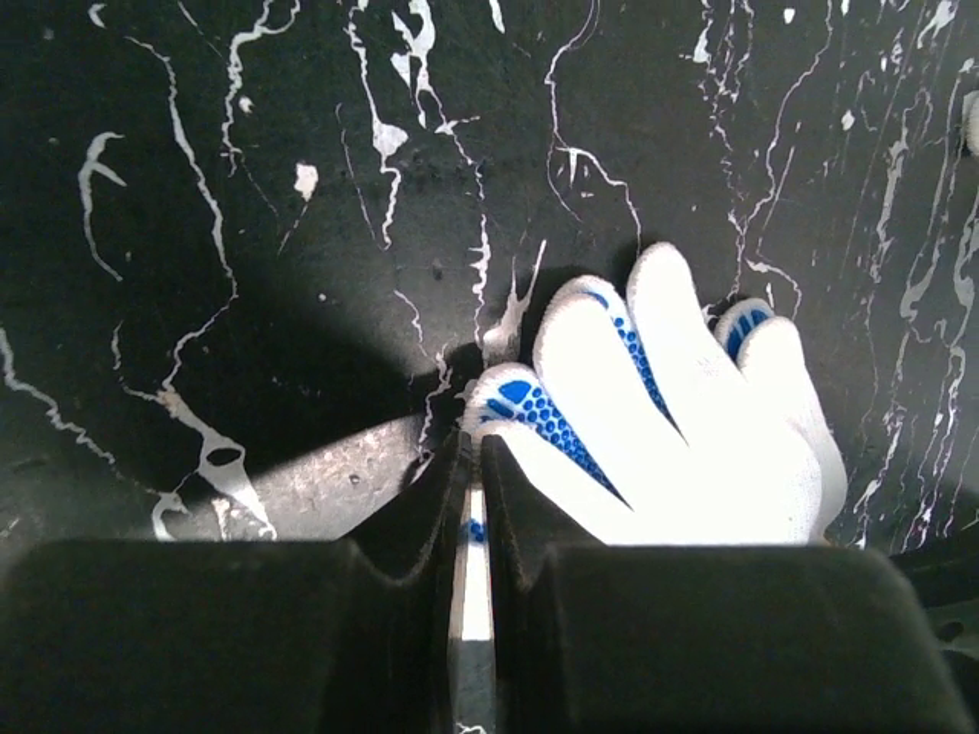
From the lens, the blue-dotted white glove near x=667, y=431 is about 17.8 cm away.
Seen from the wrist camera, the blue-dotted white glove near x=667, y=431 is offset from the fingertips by 5.7 cm right.
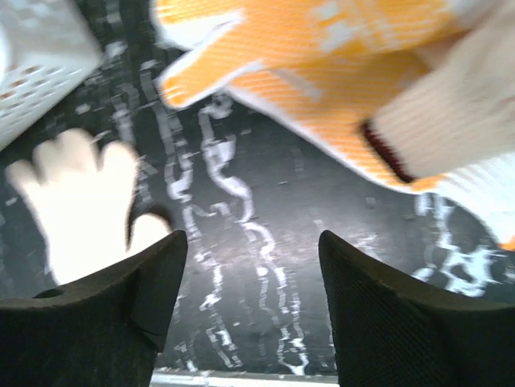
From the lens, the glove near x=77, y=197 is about 27.4 cm away.
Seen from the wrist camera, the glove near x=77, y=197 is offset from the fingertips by 15.6 cm left.
